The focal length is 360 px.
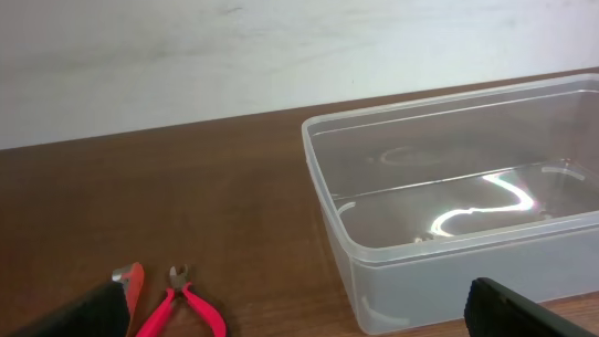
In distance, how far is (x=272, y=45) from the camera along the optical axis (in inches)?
22.48

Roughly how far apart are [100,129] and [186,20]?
249 mm

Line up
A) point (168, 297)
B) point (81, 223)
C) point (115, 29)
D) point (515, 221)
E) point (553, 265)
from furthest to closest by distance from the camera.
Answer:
point (115, 29) → point (81, 223) → point (515, 221) → point (168, 297) → point (553, 265)

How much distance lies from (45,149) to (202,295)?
470 millimetres

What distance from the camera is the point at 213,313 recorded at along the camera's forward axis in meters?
0.282

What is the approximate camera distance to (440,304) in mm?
253

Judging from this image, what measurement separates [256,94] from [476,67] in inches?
15.09

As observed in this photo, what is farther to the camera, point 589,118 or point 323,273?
point 589,118

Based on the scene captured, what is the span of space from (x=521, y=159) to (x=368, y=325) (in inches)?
11.14

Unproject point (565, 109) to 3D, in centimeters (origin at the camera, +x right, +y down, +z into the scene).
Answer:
(28.0, -6.2, 37.3)

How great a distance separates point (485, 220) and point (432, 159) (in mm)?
85

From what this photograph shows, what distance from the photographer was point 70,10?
522 millimetres

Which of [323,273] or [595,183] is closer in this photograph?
[323,273]

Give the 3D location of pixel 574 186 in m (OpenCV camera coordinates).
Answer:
(0.289, 0.019, 0.372)

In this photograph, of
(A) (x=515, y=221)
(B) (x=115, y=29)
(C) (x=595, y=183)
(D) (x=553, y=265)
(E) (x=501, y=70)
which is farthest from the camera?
(E) (x=501, y=70)

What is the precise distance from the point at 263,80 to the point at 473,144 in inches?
13.69

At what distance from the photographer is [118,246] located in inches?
14.59

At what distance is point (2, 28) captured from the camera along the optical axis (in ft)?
1.732

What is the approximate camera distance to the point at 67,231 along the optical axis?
402 millimetres

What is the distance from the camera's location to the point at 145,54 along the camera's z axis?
563mm

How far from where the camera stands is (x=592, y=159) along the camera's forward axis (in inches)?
14.91

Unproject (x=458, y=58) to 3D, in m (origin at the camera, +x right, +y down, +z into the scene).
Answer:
(0.270, -0.188, 0.607)

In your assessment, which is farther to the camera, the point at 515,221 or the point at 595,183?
the point at 595,183
